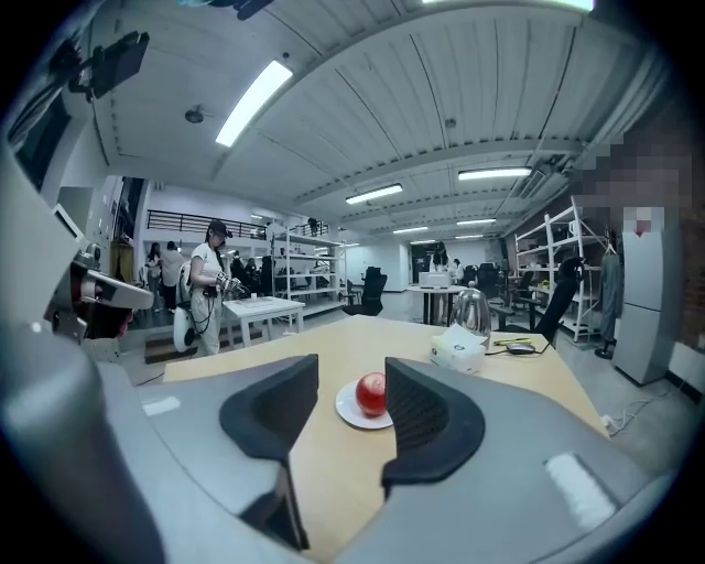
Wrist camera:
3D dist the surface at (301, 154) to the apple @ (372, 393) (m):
2.9
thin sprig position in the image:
not in the image
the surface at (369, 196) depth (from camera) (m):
2.9
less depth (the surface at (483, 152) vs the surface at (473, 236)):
surface at (483, 152)
